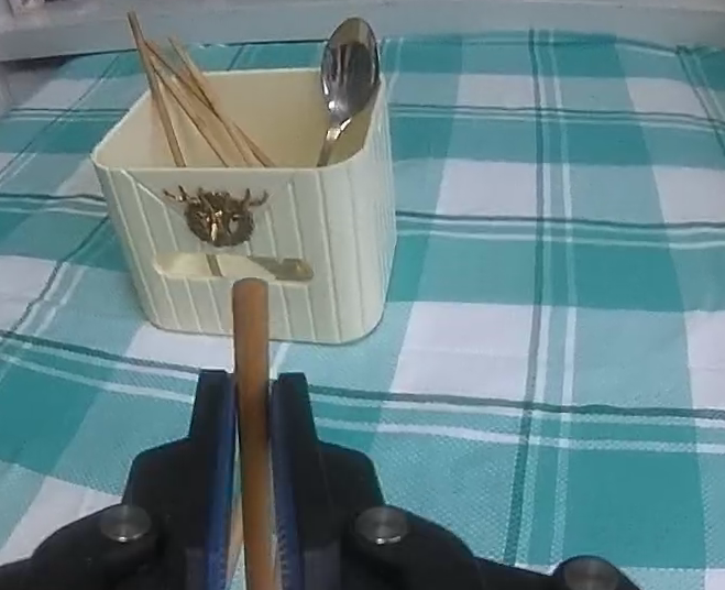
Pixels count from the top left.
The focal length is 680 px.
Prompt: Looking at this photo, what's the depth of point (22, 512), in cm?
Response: roughly 31.6 cm

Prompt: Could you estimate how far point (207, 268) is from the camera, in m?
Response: roughly 0.377 m

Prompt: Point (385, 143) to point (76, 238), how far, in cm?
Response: roughly 26.6 cm

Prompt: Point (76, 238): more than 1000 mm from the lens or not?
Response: no

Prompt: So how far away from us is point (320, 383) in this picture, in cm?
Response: roughly 38.3 cm

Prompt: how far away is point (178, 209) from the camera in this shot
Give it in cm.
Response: roughly 34.8 cm

